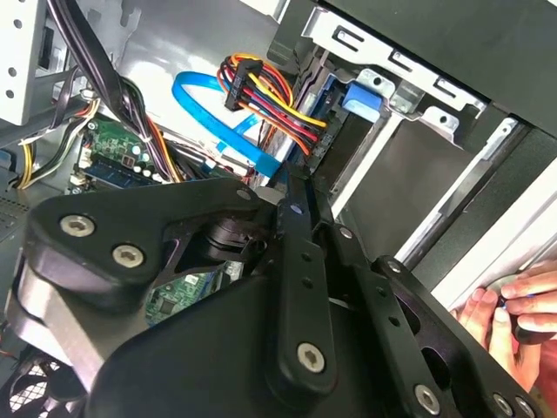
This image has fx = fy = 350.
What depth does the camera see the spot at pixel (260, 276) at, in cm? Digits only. 9
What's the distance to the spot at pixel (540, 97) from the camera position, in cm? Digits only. 14
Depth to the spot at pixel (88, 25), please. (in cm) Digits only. 17
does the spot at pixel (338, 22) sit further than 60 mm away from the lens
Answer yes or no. yes
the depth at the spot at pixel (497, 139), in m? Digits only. 0.15
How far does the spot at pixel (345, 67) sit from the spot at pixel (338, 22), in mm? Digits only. 28
